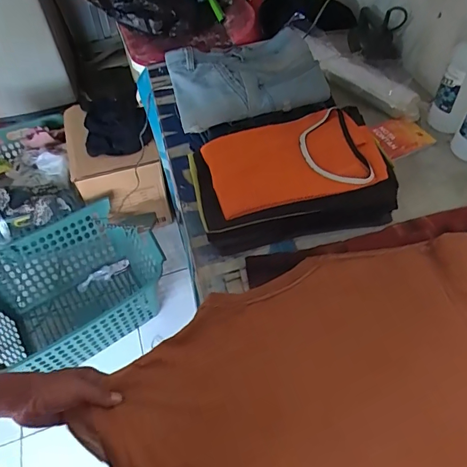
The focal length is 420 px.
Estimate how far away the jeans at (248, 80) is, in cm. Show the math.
Endpoints: (175, 101), (319, 64)
Actual size ~ 30.5 cm
Size in pixels = sqrt((319 - 175)**2 + (101 - 64)**2) = 149 px
Distance from the camera = focal length * actual size / size in pixels = 420 * 30.5 / 149 = 86.0 cm
